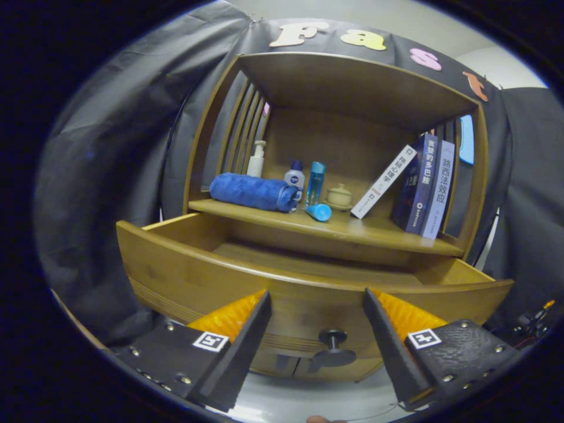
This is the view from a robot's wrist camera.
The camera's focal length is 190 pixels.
Prompt: Need depth of pixel 241,316 from the camera. Report lengths in inches. Tell me briefly.
Response: Estimated at 4.0 in.

Prompt: Need depth of pixel 348,169 from the camera. Report lengths in inches. Tell me briefly.
Response: Estimated at 23.0 in.

Prompt: Need depth of pixel 205,151 from the camera. Report lengths in inches. Tell me briefly.
Response: Estimated at 13.1 in.

Prompt: Need depth of pixel 393,143 from the camera. Report lengths in inches. Tell me briefly.
Response: Estimated at 21.1 in.

